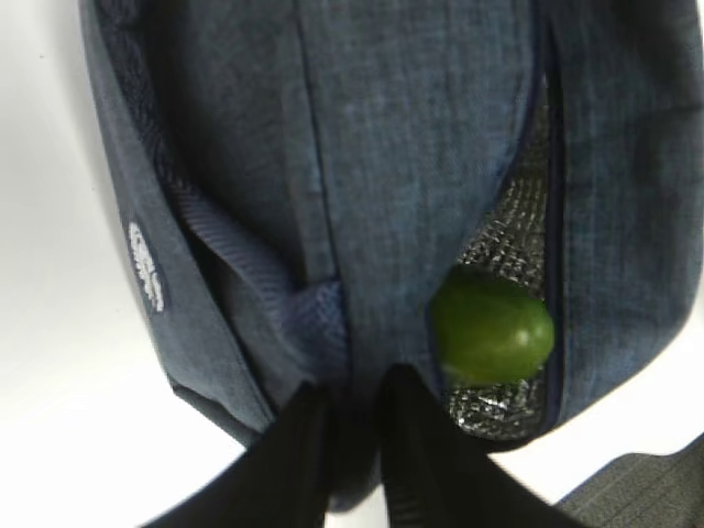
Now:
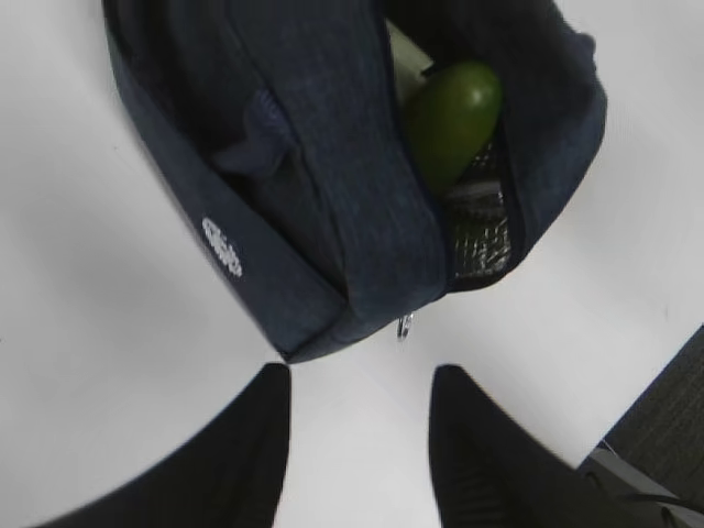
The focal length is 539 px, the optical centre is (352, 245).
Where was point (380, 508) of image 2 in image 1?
out of view
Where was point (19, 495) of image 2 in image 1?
out of view
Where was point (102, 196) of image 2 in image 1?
[10, 98]
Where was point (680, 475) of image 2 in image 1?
out of view
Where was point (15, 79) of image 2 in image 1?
out of view
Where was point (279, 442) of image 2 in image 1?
on the gripper
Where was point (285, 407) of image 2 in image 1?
on the gripper
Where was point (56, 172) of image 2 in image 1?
out of view
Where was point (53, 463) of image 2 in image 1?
out of view
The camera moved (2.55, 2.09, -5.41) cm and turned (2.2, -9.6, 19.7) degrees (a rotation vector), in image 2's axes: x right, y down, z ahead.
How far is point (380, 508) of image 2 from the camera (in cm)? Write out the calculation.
Same point in image 1: out of view, so can't triangulate
Depth by eye ≈ 28.9 cm
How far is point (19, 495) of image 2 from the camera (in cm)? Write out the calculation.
Same point in image 1: out of view, so can't triangulate
Depth by eye ≈ 27.2 cm
